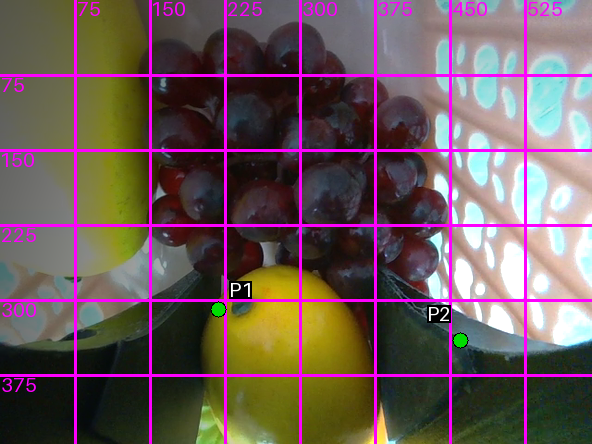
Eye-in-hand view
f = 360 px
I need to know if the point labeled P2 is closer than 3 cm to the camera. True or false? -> False
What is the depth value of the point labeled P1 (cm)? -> 11 cm
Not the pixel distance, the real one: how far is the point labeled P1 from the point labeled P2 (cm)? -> 7 cm
